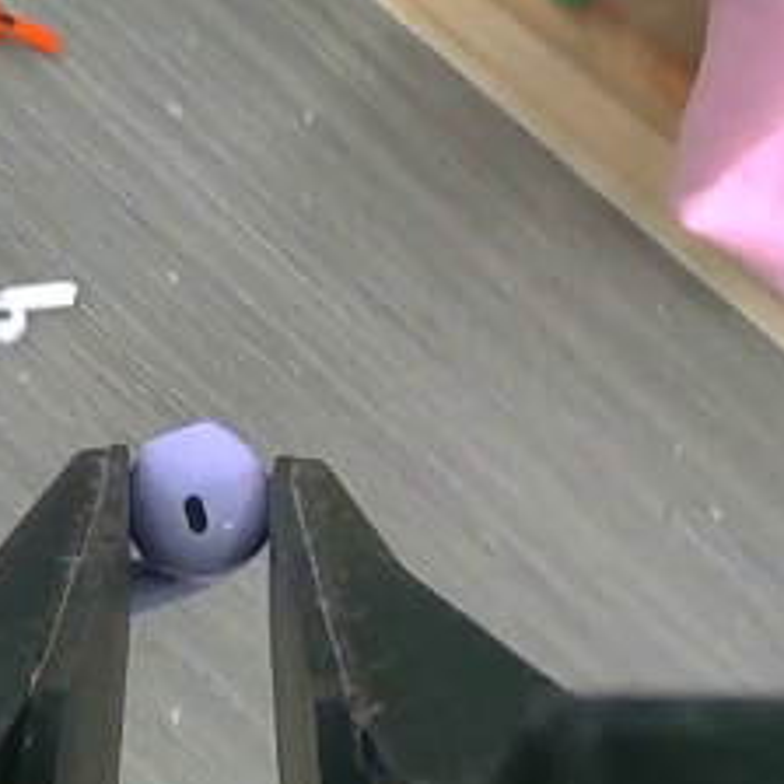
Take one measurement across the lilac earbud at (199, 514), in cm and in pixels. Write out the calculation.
True size: about 1.5 cm
Edge pixels: (199, 425), (199, 575)
Size in the image = 575 - 425 = 150 px
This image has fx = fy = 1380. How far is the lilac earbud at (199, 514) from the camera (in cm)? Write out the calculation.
Distance from the camera = focal length * true size / size in the image = 1380 * 1.5 / 150 = 13.8 cm
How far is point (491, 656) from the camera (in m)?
0.089
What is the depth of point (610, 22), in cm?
39.6
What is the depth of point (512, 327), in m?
0.419
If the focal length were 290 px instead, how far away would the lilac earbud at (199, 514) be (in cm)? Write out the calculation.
Distance from the camera = focal length * true size / size in the image = 290 * 1.5 / 150 = 2.9 cm
